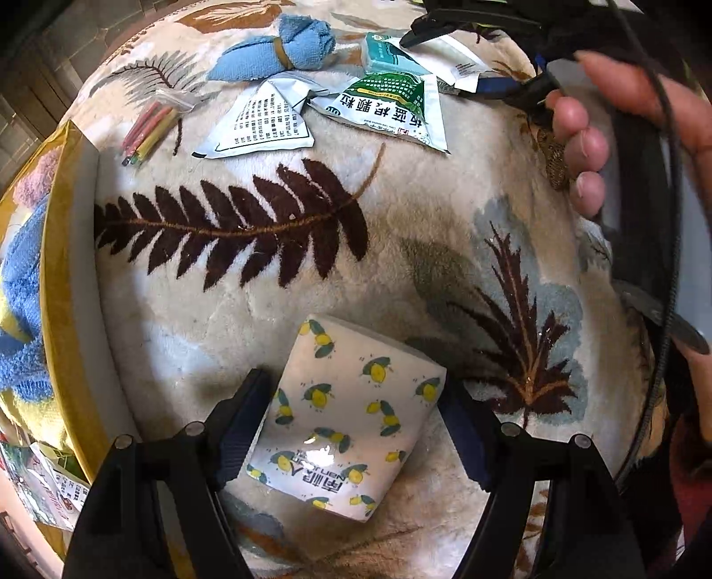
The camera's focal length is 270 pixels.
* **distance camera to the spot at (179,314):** 4.3 in
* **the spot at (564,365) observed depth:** 5.2 in
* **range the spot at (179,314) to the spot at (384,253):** 3.9 in
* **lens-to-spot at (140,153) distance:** 4.3 in
